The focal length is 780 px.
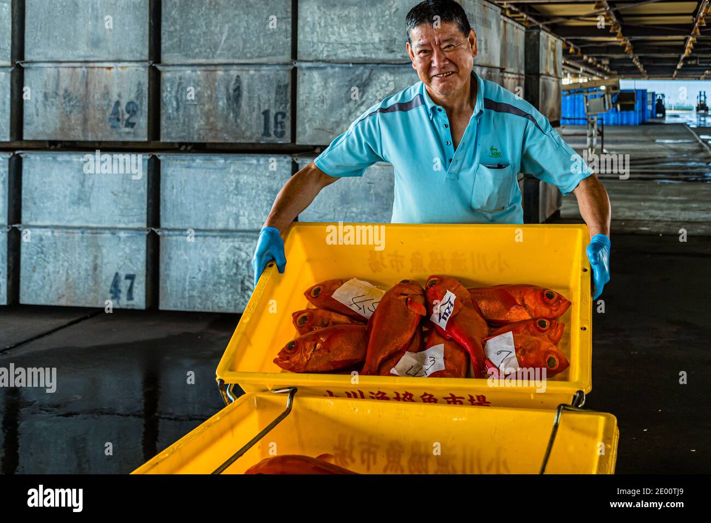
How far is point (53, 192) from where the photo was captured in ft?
20.9

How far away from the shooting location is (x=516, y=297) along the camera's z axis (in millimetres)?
2537

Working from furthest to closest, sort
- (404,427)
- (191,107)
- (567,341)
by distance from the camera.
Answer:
(191,107)
(567,341)
(404,427)

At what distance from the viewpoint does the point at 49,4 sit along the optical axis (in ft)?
20.5

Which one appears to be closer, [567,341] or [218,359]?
[567,341]

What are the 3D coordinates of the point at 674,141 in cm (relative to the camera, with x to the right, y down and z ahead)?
(1051, -394, 2564)

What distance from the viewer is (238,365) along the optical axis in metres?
2.31

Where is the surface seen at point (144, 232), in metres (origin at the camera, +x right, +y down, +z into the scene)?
(-1.70, -0.23, 6.26)

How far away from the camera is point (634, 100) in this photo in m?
23.9

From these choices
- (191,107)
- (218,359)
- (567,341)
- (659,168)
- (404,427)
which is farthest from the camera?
(659,168)

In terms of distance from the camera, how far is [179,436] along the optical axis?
388 centimetres

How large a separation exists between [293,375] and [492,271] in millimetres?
1021

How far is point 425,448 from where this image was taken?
6.98 feet

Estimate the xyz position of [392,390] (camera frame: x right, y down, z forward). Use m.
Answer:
(0.10, 0.35, 2.11)

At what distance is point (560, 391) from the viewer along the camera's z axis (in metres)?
1.97

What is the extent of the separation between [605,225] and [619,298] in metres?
4.36

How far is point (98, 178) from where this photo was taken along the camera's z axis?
20.6 feet

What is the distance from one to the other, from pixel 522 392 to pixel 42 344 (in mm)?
4359

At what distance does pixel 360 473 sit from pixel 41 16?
17.9 feet

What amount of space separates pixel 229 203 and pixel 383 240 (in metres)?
3.44

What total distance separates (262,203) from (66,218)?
1.68 meters

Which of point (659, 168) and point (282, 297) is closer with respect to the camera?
point (282, 297)

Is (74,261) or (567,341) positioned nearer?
(567,341)
